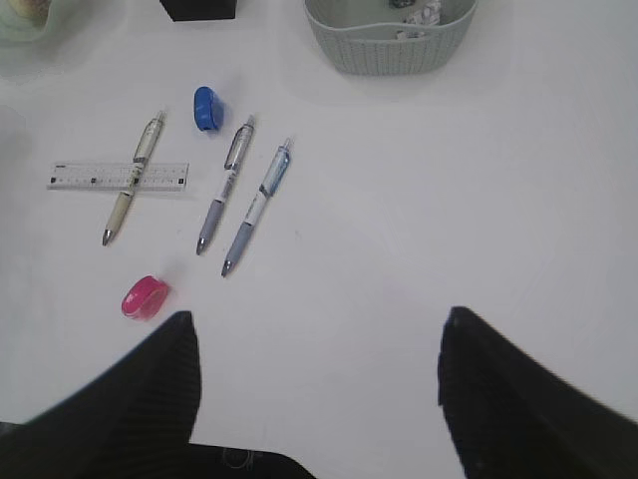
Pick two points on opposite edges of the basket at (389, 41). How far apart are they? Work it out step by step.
True span ~ 13.1 cm
Edge pixels: (315, 37), (463, 37)
Span in pixels = 463 - 315 = 148 px
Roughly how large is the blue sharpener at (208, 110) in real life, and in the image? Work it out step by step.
True span ~ 4.4 cm
Edge pixels: (208, 87), (208, 132)
Span in pixels = 132 - 87 = 45 px
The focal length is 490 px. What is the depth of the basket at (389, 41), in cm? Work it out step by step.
Depth = focal length * true span / span in pixels = 490 * 13.1 / 148 = 43.4 cm
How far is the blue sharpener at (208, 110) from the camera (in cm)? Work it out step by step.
Depth = focal length * true span / span in pixels = 490 * 4.4 / 45 = 47.9 cm
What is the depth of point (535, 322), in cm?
42.1
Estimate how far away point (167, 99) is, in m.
0.525
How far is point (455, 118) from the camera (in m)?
0.476
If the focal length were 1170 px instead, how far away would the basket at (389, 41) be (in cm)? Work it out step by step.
Depth = focal length * true span / span in pixels = 1170 * 13.1 / 148 = 103.6 cm
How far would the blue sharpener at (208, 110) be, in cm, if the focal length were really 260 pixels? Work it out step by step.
Depth = focal length * true span / span in pixels = 260 * 4.4 / 45 = 25.4 cm
